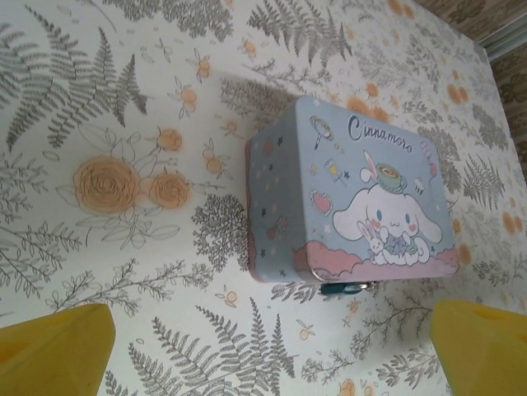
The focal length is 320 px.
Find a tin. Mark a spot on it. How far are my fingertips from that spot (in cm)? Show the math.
Where the fingertips would meet: at (272, 316), depth ≈ 9.4 cm
Tin: at (354, 190), depth ≈ 22.8 cm
Forward = object depth − fingertip depth = 22.8 − 9.4 = 13.4 cm
Right of the fingertips ≈ 6.1 cm
Down from the fingertips ≈ -4.0 cm
Straight-line distance = √(forward² + right² + down²) = √(13.4² + 6.1² + (-4.0)²) = 15.3 cm
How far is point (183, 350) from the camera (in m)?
0.210
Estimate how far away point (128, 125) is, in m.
0.228
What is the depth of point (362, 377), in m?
0.285
